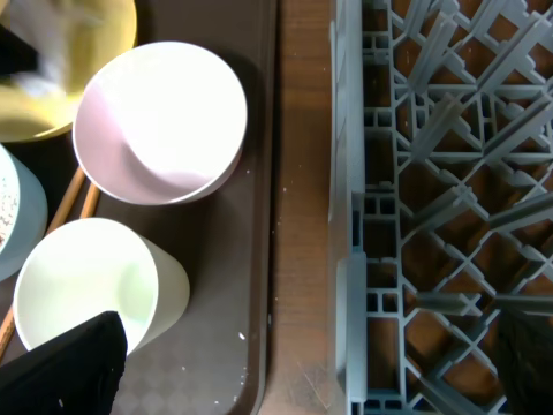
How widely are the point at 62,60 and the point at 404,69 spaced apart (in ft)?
0.90

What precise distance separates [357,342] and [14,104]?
1.081 ft

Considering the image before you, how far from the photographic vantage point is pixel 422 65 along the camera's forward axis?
24.3cm

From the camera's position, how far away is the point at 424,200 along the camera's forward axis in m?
0.26

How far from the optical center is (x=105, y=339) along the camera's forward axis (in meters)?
0.09

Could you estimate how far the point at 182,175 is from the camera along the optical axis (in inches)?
11.51

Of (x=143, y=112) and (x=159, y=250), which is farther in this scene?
(x=143, y=112)

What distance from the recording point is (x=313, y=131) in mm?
293

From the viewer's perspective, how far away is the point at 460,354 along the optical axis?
226 mm

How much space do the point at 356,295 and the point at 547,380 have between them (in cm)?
9.7

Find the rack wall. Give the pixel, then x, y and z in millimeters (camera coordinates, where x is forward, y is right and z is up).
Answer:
[351, 289], at (169, 35, -38)

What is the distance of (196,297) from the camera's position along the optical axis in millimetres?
273

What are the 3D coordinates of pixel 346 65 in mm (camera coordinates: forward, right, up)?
(196, 37, 76)

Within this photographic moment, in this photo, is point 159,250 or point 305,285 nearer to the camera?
point 159,250

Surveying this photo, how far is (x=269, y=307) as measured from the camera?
0.27m

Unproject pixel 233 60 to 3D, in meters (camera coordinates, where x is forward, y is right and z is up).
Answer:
(0.312, -0.035, 0.122)

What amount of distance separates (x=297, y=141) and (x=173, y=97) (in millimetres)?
101

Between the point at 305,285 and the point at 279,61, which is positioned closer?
the point at 305,285
